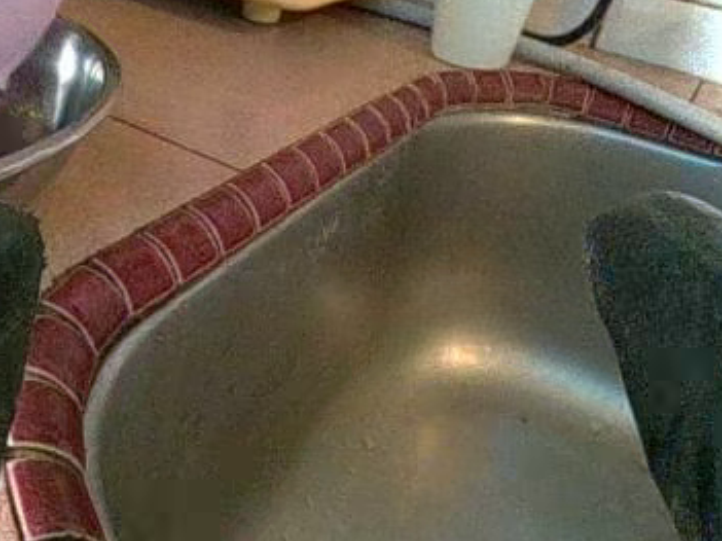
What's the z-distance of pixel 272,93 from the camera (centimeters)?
The depth is 32.4 cm.

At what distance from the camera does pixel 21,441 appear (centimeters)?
Somewhere near 15.0 cm.

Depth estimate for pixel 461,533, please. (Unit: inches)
Its depth is about 14.3 in.

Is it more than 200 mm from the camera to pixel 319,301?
yes

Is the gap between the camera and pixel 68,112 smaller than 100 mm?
no

